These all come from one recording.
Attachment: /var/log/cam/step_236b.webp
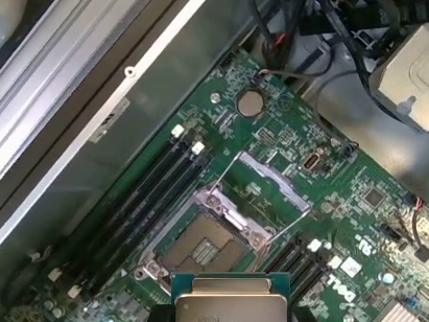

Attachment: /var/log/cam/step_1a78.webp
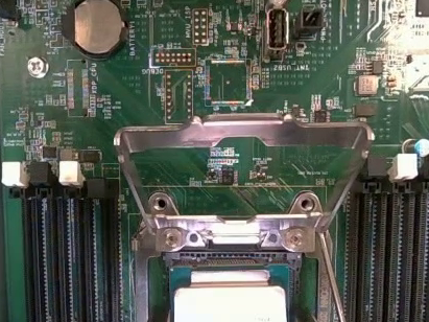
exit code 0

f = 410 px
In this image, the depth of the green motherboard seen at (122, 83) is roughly 157 millimetres.
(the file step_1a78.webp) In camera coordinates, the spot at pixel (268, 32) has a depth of 145 millimetres.
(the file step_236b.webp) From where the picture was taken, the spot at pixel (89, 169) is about 256 millimetres away.
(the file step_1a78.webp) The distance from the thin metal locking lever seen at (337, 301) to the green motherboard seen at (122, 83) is 116 millimetres.
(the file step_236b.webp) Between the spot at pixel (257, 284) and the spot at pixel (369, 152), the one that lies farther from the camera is the spot at pixel (369, 152).
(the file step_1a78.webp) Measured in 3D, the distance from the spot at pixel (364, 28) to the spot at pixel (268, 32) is 39 millimetres.
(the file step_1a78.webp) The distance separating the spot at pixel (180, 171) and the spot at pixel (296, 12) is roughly 72 millimetres.
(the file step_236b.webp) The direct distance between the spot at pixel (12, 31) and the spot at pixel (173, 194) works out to 197 millimetres.
